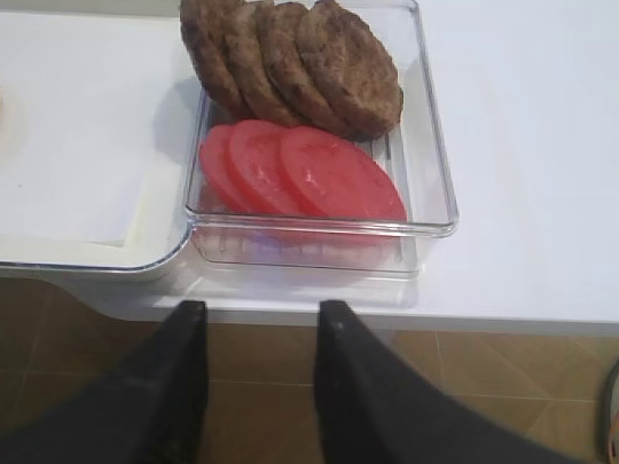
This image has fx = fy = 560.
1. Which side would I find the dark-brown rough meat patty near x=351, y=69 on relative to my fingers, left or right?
right
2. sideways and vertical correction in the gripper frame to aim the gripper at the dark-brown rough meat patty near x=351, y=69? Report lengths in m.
right by 0.055, up by 0.031
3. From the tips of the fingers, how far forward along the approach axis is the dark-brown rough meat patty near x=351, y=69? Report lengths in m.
0.250
